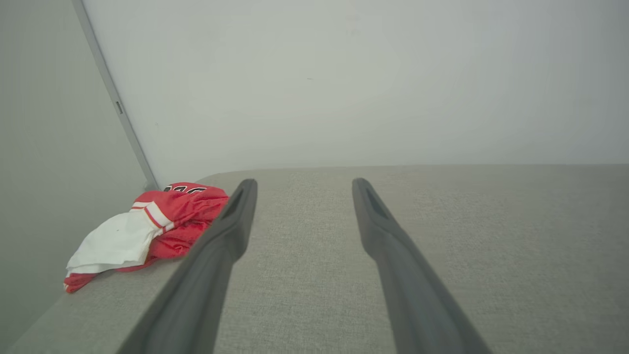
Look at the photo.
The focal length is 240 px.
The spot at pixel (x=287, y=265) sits 0.273 meters from the camera.
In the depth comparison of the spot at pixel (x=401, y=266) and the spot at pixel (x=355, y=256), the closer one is the spot at pixel (x=401, y=266).
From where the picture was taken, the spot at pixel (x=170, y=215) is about 0.296 meters away.
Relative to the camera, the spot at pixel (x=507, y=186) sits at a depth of 0.358 meters.
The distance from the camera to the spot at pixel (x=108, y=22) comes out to 0.627 meters.
